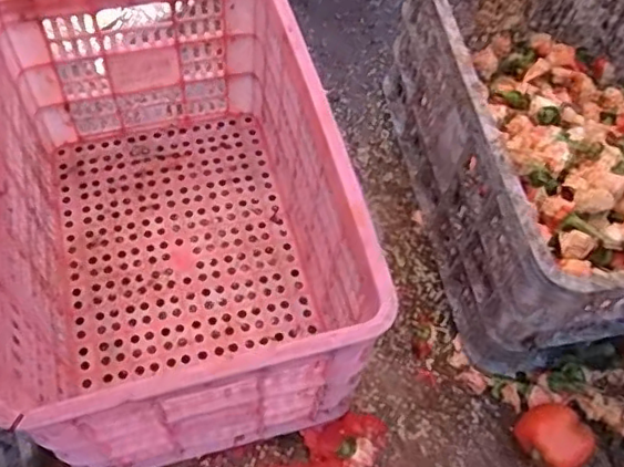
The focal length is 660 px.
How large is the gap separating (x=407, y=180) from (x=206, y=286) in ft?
1.115

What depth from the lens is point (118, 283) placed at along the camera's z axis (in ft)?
2.877

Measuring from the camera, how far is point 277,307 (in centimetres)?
87.8

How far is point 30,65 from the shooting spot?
2.755 feet

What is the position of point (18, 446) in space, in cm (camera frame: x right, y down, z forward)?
(-32.8, 23.8, 74.1)

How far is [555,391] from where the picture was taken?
835 mm

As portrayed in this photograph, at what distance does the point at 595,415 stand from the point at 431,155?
38.2 cm

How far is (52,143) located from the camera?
94.8 centimetres

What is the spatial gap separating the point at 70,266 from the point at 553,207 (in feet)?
2.035

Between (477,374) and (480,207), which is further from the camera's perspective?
(477,374)

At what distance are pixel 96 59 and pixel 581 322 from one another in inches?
26.78

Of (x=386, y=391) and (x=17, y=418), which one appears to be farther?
(x=386, y=391)

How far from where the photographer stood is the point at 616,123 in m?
0.949

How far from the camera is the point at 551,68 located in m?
0.992

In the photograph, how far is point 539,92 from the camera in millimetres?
911

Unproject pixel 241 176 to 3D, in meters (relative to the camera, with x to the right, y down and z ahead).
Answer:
(-0.105, -0.085, 0.972)

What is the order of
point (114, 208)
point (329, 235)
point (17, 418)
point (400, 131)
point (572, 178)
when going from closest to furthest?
point (17, 418), point (329, 235), point (572, 178), point (114, 208), point (400, 131)

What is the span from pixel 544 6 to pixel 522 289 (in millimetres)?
515

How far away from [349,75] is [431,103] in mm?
242

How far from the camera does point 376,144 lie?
3.377ft

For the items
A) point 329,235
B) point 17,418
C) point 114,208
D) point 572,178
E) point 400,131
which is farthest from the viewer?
point 400,131

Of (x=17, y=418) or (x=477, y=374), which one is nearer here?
(x=17, y=418)

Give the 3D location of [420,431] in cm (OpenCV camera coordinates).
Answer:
(13.3, 24.2, 83.3)
